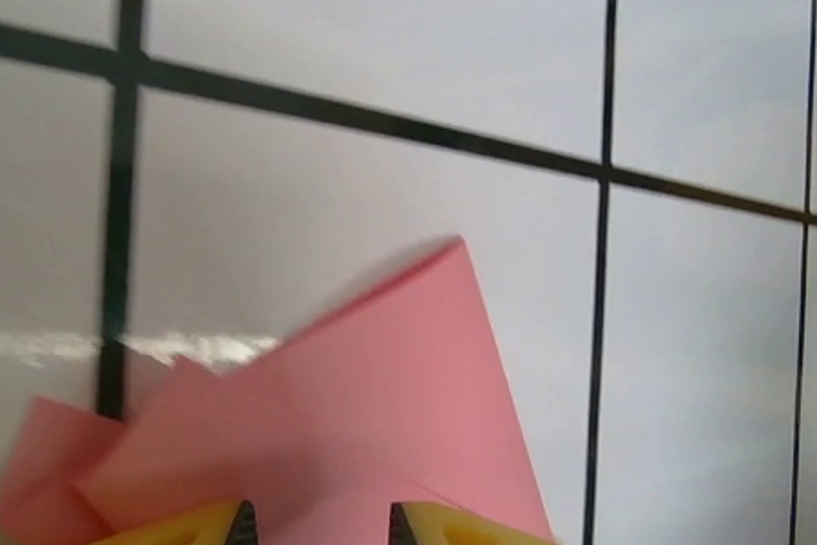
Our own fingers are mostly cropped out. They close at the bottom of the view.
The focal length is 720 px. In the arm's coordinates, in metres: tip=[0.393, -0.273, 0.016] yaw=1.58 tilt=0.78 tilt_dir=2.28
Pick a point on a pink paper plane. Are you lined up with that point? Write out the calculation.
Pink paper plane: at (332, 395)
Where the gripper would land, going straight down: (285, 516)
Error right in the image ≈ 0.008 m
Error up in the image ≈ 0.016 m
Image right, in the arm's axes = (cos(yaw), sin(yaw)) = (cos(1.58), sin(1.58)) = (-0.009, 1.000)
Image up, in the arm's axes = (-sin(yaw), cos(yaw)) = (-1.000, -0.009)
Move = error right × image right + error up × image up = 0.008 × (-0.009, 1.000) + 0.016 × (-1.000, -0.009) = (-0.016, 0.008) m
Goal = tip + move = (0.393, -0.273) + (-0.016, 0.008) = (0.377, -0.265) m
Distance to move = √((-0.016)² + 0.008²) = 0.018 m
Lined up (within 0.02 m)? 0.018 < 0.02, so yes
